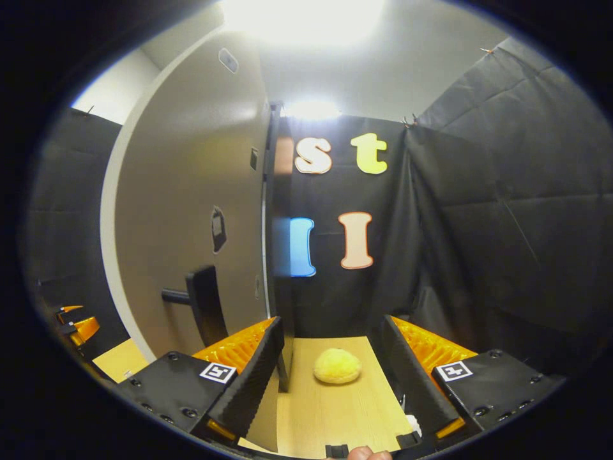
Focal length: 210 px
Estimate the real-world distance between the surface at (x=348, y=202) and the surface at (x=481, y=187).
59.5 cm
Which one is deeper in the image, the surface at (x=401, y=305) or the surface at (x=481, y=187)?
the surface at (x=401, y=305)
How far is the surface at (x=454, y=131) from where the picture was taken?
52.8 cm
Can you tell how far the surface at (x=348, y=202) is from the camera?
94.2 cm
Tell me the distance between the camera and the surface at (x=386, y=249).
95.2 cm
